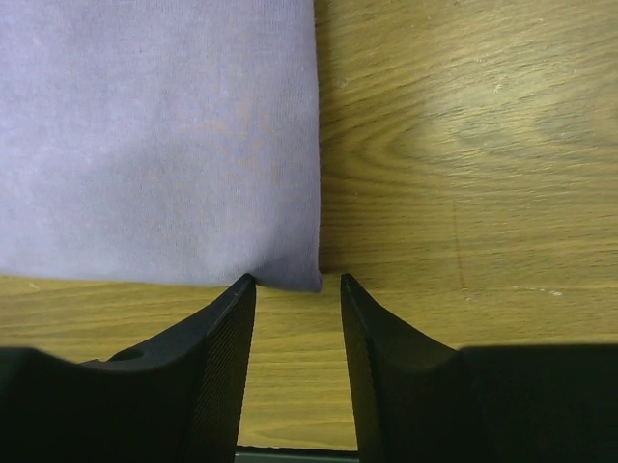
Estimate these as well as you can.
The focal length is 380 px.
Prompt: find the forward offset of the cloth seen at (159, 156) from the fingertips along the approach axis
Report lengths in centimeters. Format: JSON
Response: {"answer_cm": 2.0}

Prompt: left/right distance from the fingertips to the cloth
Report lengths in centimeters. Format: JSON Count right as positive.
Response: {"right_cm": -4.5}

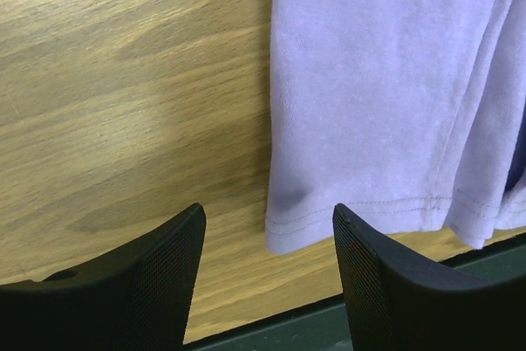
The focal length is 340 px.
Prompt: find the forward offset of the cloth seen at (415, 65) from the fingertips along the approach axis
Report lengths in centimeters. Format: JSON
Response: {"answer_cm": 5.2}

Prompt: left/right distance from the fingertips to the cloth
Report lengths in centimeters. Format: JSON Count right as positive.
Response: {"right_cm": 6.7}

